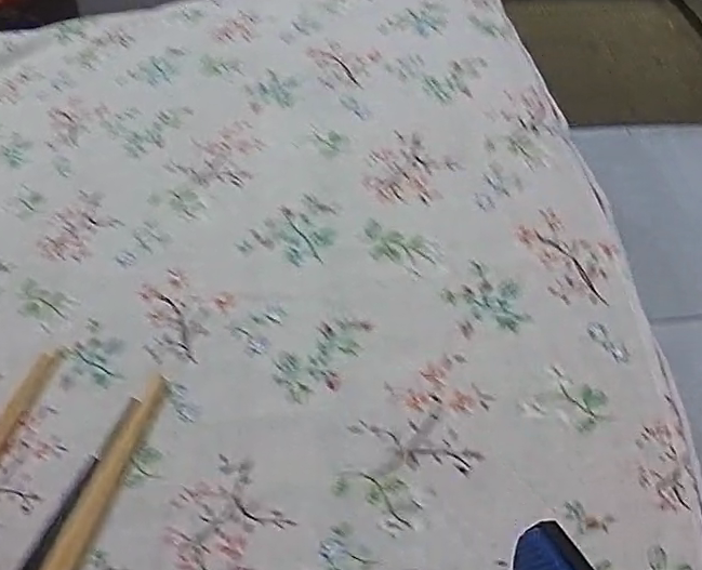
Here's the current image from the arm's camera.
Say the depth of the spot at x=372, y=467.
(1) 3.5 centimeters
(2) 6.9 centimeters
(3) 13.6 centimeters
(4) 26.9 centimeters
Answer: 4
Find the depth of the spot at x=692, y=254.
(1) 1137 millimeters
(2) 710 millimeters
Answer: 2
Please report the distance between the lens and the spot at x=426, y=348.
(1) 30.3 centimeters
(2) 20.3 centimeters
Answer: 1
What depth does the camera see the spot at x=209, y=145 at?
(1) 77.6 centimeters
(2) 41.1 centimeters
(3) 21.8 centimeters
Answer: 2
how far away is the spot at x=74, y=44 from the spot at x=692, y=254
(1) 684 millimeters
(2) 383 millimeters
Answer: 1
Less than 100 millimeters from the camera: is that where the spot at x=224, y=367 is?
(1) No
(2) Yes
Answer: 1
